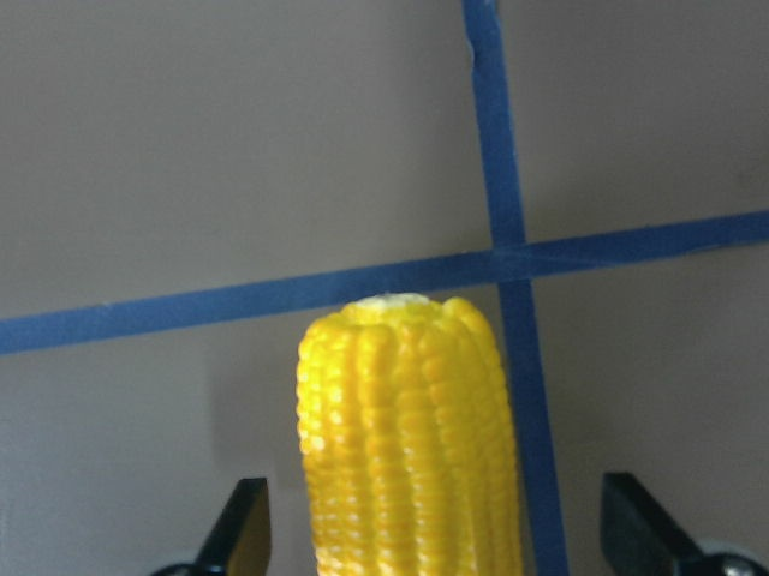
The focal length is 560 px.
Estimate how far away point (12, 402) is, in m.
0.16
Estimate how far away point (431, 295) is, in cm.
16.1
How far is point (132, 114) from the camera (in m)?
0.15
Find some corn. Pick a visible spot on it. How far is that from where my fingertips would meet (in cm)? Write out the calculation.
Where the fingertips would meet: at (430, 489), depth ≈ 16.0 cm
Corn: at (406, 443), depth ≈ 11.7 cm
Ahead = object depth - fingertip depth = 11.7 - 16.0 = -4.3 cm
Right of the fingertips ≈ -0.8 cm
Down from the fingertips ≈ -2.6 cm
Total distance = sqrt(ahead^2 + right^2 + down^2) = sqrt((-4.3)^2 + (-0.8)^2 + (-2.6)^2) = 5.1 cm
